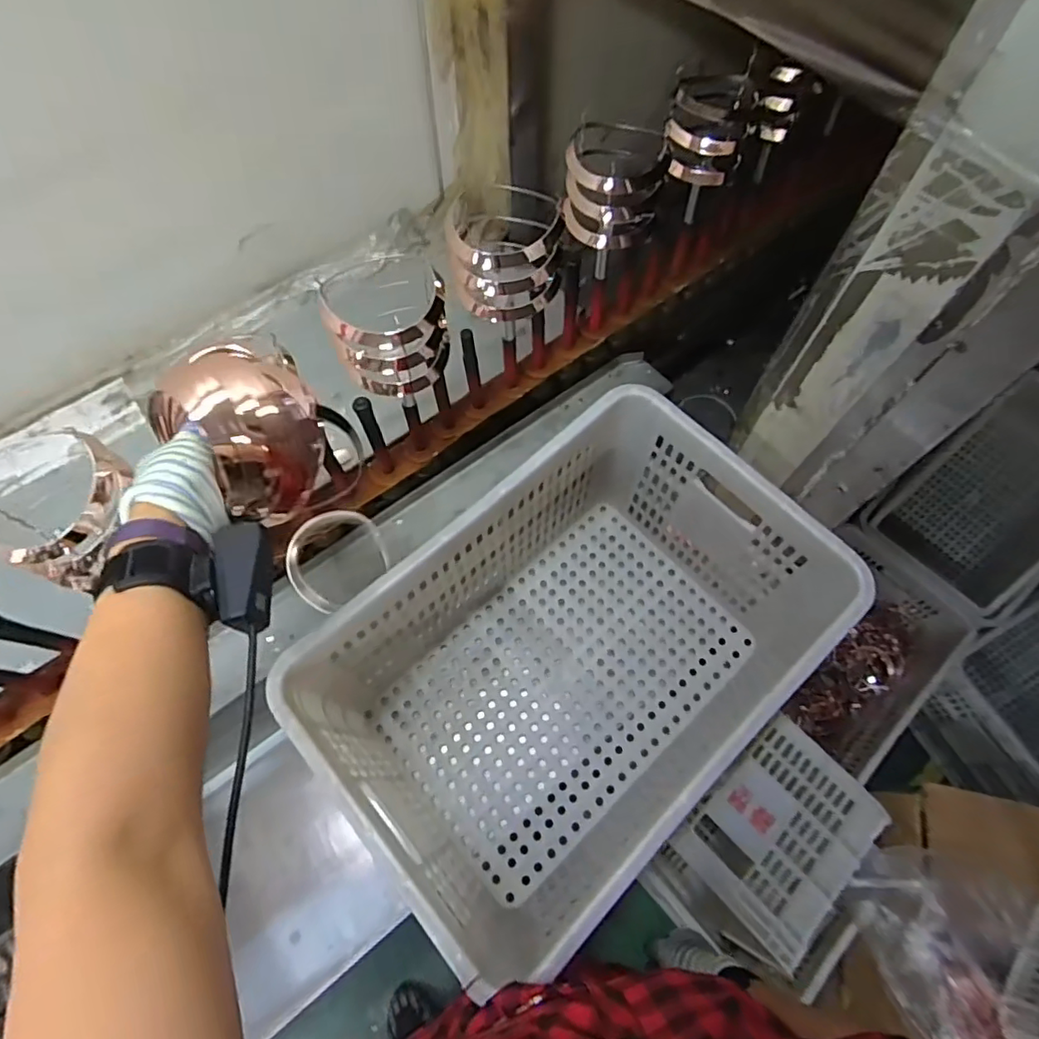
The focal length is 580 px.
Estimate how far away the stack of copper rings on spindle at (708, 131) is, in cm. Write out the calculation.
Edges: (708, 75), (708, 187)
True size ≈ 13.4 cm
Size in pixels = 187 − 75 = 112 px
Depth = focal length × true size ÷ size in pixels = 580 × 13.4 ÷ 112 = 69.4 cm
